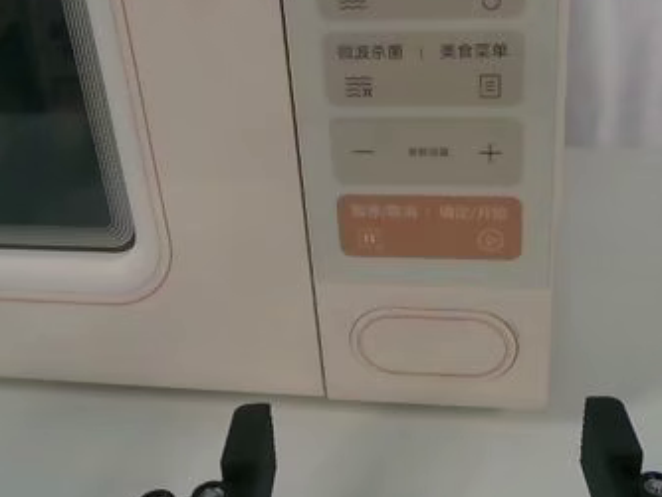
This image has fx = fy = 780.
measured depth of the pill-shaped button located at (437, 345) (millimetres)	270
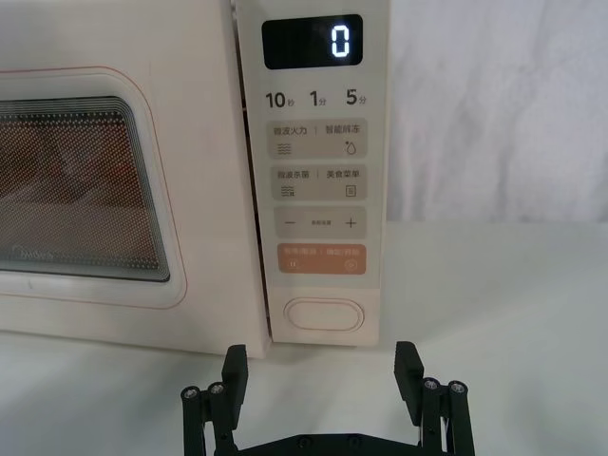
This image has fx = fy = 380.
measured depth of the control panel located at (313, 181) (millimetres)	226
